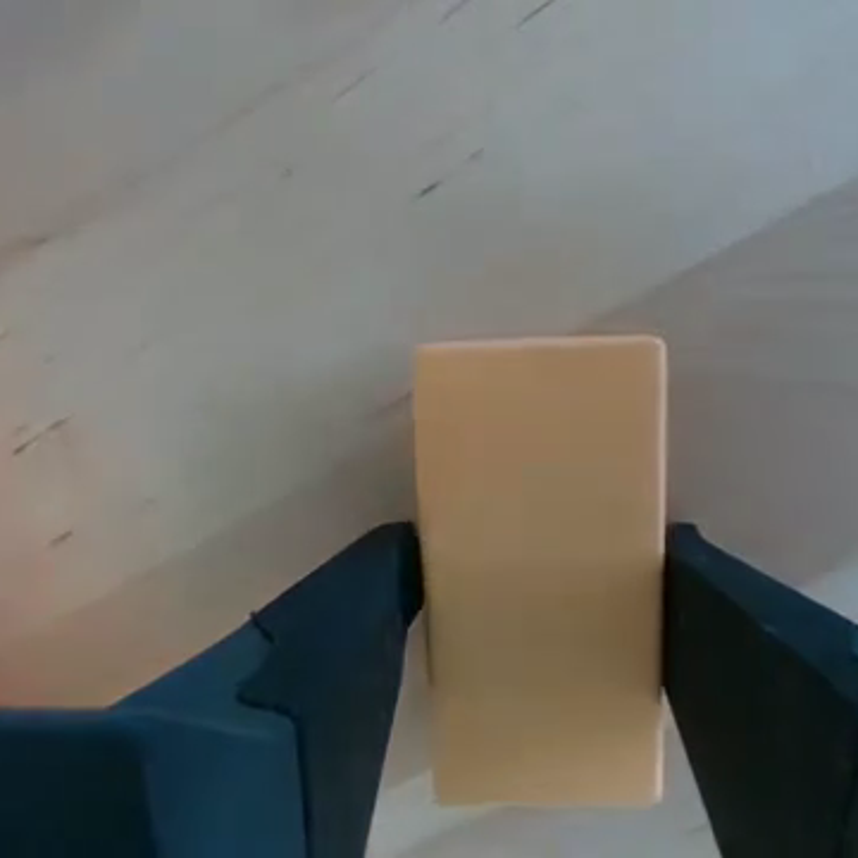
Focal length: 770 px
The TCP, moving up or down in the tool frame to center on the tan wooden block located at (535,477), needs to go 1.9 cm up.
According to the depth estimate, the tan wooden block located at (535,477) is 9.3 cm from the camera.
